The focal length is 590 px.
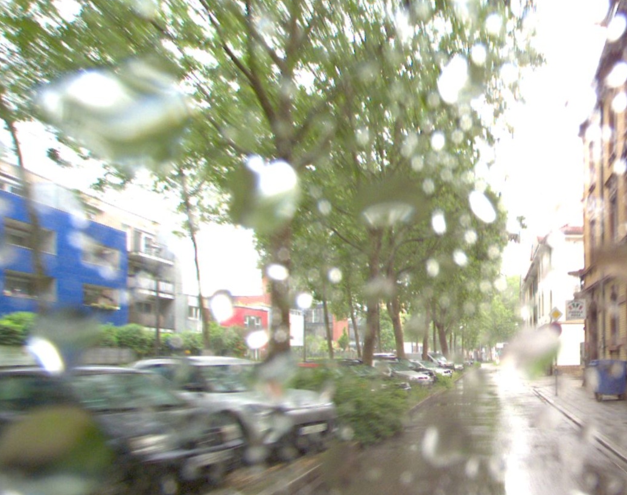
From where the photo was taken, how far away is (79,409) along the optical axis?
23.2ft

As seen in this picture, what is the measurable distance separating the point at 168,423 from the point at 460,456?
13.3ft

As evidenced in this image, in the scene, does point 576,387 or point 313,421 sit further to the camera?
point 576,387

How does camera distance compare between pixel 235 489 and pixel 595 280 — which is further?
pixel 595 280

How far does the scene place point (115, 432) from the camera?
672 cm

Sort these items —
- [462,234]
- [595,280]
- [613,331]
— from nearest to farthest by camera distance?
[613,331] < [595,280] < [462,234]

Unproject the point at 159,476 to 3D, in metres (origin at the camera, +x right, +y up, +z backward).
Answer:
(-1.59, -2.43, -6.64)

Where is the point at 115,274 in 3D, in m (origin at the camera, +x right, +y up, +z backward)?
(-12.73, -2.19, -46.04)

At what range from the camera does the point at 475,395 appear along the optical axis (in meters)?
21.2

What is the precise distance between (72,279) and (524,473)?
39.0m

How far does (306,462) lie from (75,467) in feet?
8.98

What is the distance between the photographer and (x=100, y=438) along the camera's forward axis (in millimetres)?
6868

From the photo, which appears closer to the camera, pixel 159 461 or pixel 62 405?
pixel 159 461

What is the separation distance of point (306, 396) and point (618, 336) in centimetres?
1357

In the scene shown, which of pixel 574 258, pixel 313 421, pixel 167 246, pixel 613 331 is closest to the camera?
pixel 313 421

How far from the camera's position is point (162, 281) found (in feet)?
169

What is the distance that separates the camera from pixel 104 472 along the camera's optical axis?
22.0 ft

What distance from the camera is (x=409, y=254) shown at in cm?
3549

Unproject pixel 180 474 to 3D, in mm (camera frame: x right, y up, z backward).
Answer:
(-1386, -2451, -6700)

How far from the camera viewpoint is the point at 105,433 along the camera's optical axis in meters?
6.79

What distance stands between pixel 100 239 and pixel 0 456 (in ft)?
134

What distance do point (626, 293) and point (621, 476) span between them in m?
12.2

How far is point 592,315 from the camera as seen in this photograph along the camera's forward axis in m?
23.0
